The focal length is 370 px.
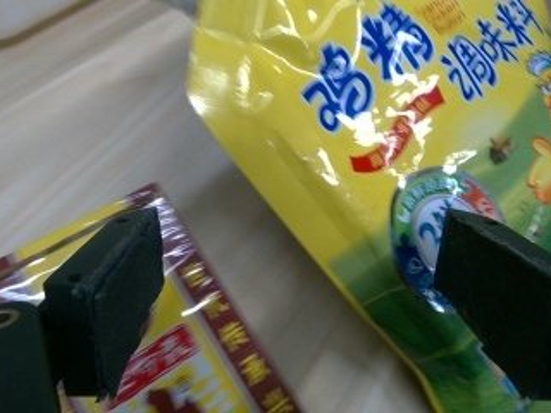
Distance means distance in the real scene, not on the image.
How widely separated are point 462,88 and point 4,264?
5.79 inches

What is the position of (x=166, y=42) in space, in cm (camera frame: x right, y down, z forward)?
(-5.5, -8.3, 18.5)

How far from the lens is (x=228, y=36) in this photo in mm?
100

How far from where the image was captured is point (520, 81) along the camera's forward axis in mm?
127

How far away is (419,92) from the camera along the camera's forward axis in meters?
0.112

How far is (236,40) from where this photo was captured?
0.330ft

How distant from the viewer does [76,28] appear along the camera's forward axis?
180 mm

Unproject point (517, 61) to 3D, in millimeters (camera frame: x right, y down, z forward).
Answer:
(83, -50, 129)

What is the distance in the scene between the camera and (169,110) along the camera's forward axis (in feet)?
0.548

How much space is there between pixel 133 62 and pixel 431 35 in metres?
0.132

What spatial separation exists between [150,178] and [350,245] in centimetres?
8.9

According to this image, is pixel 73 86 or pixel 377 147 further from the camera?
pixel 73 86

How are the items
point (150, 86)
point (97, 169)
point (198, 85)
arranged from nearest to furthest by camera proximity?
1. point (198, 85)
2. point (97, 169)
3. point (150, 86)

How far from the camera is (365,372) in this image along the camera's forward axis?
131 mm

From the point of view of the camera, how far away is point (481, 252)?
7.0 centimetres

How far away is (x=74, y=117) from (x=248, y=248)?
95 mm
